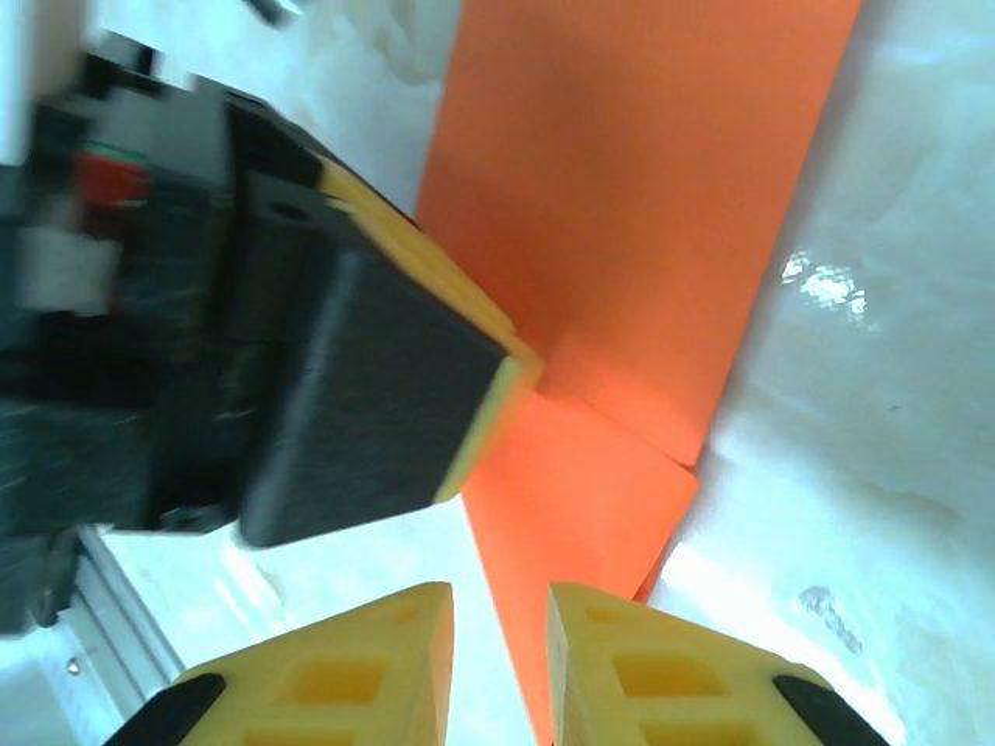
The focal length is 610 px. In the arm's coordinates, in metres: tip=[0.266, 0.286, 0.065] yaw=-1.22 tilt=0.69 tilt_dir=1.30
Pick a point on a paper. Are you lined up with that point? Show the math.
Paper: at (622, 233)
Spot straight below the gripper: (637, 519)
Offset right in the image ≈ -0.003 m
Offset up in the image ≈ 0.064 m
Image right, in the arm's axes = (cos(yaw), sin(yaw)) = (cos(-1.22), sin(-1.22)) = (0.344, -0.939)
Image up, in the arm's axes = (-sin(yaw), cos(yaw)) = (0.939, 0.344)
Move = offset right × image right + offset up × image up = -0.003 × (0.344, -0.939) + 0.064 × (0.939, 0.344) = (0.059, 0.025) m
Goal = tip + move = (0.266, 0.286) + (0.059, 0.025) = (0.325, 0.311) m
Distance to move = √(0.059² + 0.025²) = 0.064 m
Lined up (within 0.02 m)? 0.064 ≥ 0.02, so no
